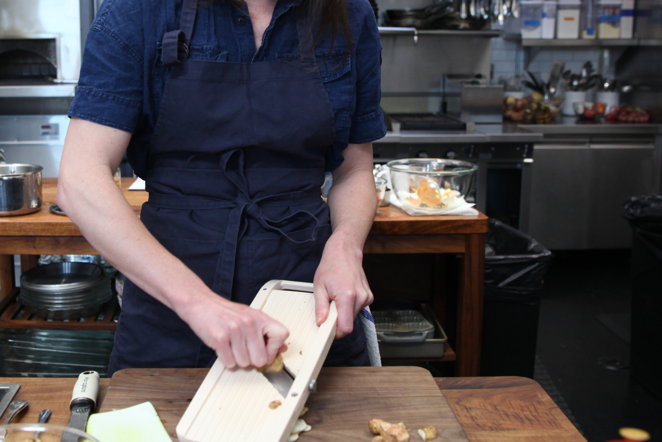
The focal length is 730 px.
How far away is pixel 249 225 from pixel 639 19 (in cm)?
520

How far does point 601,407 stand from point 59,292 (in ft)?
7.47

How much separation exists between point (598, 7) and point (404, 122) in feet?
6.42

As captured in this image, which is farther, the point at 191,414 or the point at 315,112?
the point at 315,112

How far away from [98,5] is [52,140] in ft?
3.94

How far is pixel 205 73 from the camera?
1299 millimetres

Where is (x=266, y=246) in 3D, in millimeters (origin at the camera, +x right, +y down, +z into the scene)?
(-121, 46, 1355)

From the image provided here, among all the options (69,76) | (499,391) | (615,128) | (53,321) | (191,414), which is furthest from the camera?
(615,128)

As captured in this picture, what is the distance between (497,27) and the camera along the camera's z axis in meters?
5.34

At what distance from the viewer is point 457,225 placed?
2.62 meters

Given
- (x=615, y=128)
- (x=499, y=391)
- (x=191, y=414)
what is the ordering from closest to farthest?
(x=191, y=414) < (x=499, y=391) < (x=615, y=128)

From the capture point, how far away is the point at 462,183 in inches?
111

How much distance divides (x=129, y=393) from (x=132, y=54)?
58 cm

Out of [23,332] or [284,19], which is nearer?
[284,19]

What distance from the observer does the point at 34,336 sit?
2524 mm

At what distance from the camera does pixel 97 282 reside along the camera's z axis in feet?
8.49

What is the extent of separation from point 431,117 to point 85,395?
427 centimetres

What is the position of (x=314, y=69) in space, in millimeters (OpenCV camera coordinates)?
(-31, -288, 1376)

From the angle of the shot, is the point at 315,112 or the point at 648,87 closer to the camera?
the point at 315,112

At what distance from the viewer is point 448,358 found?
2.80 metres

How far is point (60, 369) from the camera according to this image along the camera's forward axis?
2452 millimetres

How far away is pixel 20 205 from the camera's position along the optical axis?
2.43 meters

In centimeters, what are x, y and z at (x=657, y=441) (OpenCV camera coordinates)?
(122, 83, 305)
